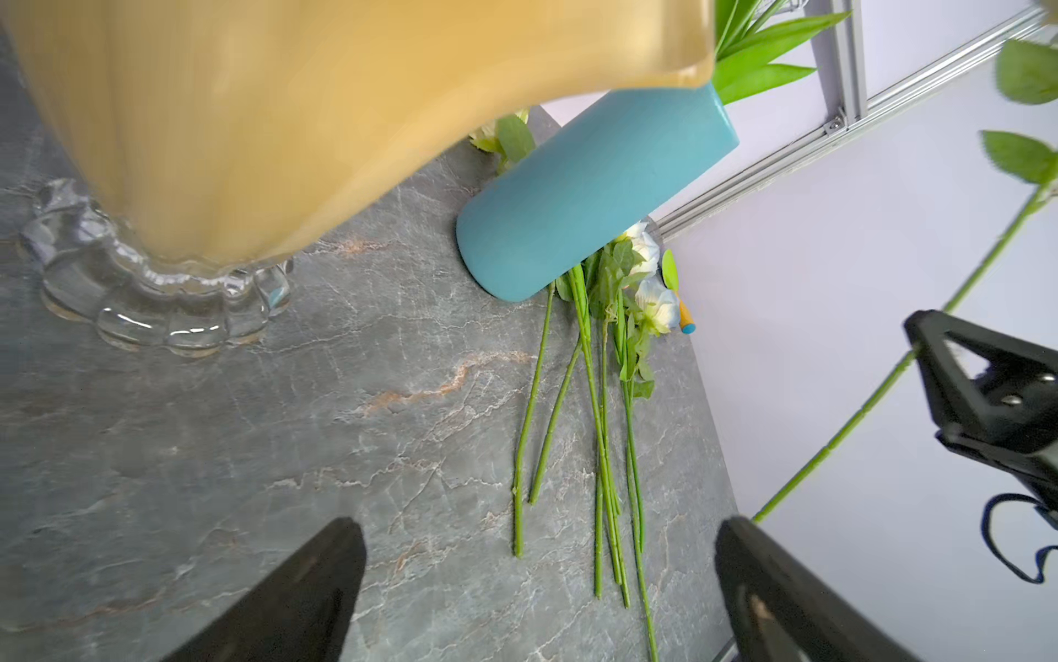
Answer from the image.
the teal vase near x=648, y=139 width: 8.2 centimeters
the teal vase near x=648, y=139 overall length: 20.7 centimeters
